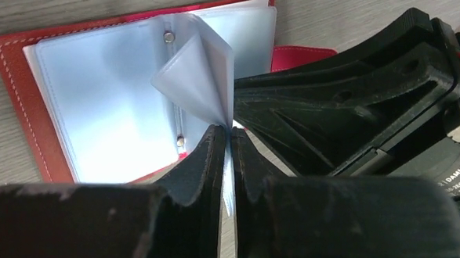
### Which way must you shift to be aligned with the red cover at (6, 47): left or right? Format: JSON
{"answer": "left"}

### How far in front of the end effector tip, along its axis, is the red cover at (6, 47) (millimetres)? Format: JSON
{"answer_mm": 20}

